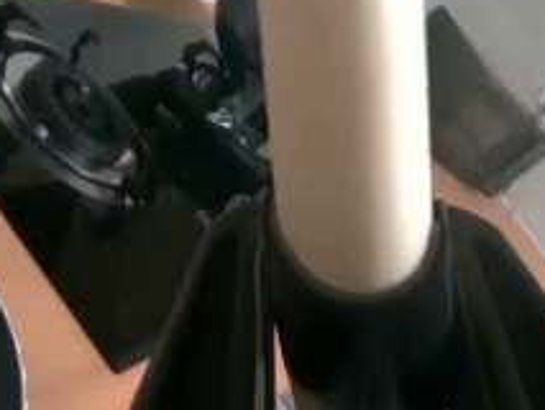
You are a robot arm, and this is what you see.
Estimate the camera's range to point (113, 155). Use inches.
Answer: Point (113, 155) sits about 32.3 in away.
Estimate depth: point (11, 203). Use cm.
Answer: The depth is 67.8 cm.
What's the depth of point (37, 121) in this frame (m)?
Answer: The depth is 0.758 m.
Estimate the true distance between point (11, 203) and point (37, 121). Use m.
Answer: Just about 0.109 m.
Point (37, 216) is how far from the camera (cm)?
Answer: 69.7 cm from the camera.
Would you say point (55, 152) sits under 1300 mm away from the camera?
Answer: Yep.
